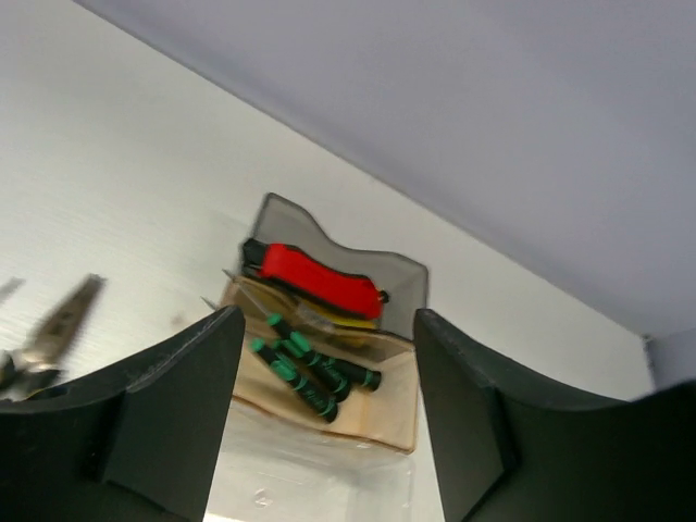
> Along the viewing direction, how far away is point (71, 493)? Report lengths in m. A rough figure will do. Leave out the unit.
0.06
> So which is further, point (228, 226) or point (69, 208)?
point (228, 226)
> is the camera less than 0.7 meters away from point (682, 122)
Yes.
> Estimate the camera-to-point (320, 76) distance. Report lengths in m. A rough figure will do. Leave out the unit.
0.45
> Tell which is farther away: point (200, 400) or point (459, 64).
point (459, 64)
